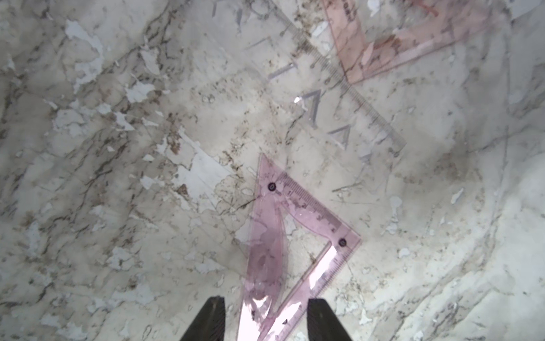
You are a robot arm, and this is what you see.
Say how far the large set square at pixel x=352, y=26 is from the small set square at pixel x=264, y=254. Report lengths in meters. 0.116 m.
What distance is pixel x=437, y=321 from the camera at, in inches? 5.1 in.
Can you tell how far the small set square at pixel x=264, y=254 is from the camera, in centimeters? 11.7 cm.
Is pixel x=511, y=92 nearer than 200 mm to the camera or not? Yes.
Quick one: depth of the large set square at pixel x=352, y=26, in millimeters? 116 mm.
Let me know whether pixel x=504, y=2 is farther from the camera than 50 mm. Yes.
